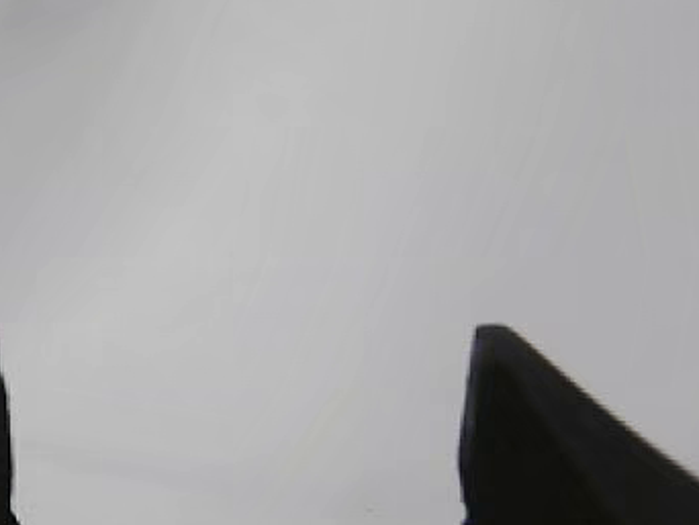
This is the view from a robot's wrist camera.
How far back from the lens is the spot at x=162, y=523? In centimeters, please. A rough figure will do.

42 centimeters

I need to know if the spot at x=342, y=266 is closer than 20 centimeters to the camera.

no

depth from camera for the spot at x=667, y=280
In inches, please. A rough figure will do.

17 inches

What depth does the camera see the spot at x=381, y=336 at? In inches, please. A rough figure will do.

17 inches

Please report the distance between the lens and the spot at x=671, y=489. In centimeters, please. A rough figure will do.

9 centimeters

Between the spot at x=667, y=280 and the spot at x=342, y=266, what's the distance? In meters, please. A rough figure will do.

0.13 meters

